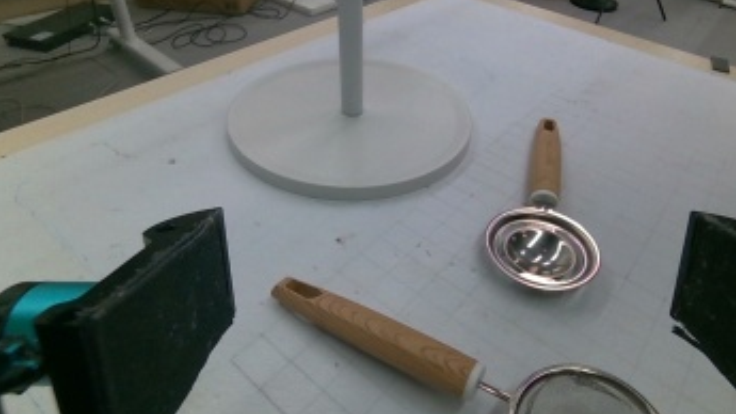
The width of the handle near <385, 338> is 0.8 inches.
